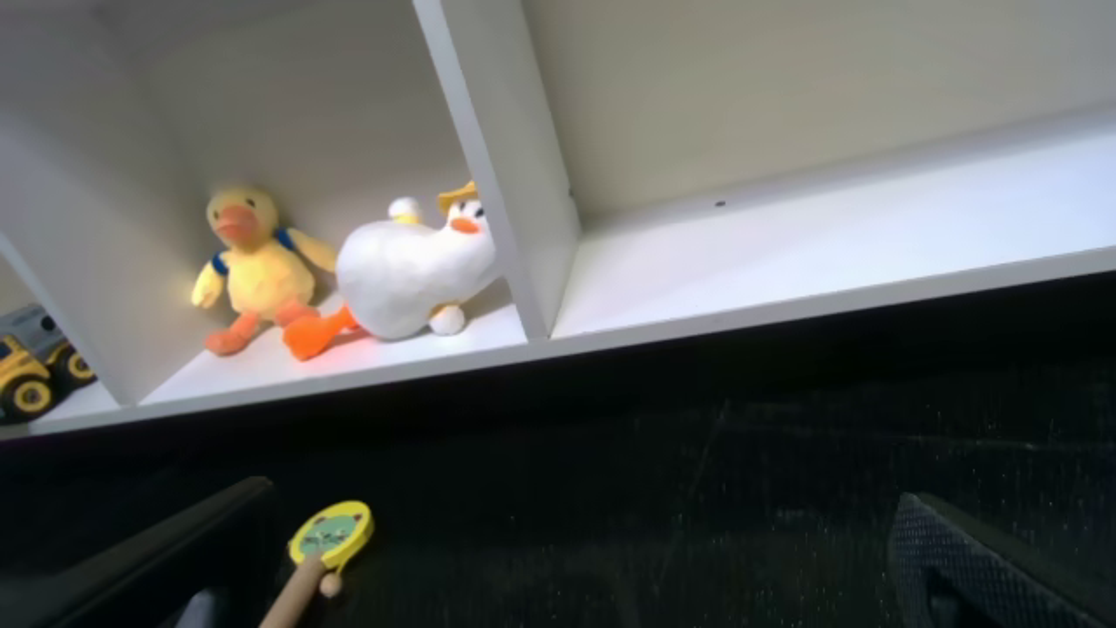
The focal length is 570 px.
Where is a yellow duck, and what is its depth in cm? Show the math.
Pixel: (262, 264)
Opposite edges: (205, 266), (312, 284)
Size in pixels = sqrt((312 - 205)^2 + (284 - 266)^2) = 109 px
Physical size ≈ 8.6 cm
Distance from the camera = focal length * physical size / size in pixels = 570 * 8.6 / 109 = 45.0 cm
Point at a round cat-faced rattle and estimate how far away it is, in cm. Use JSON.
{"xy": [332, 538], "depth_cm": 33.6}
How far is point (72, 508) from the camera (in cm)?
47.8
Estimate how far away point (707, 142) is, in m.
0.44
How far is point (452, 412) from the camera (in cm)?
44.3
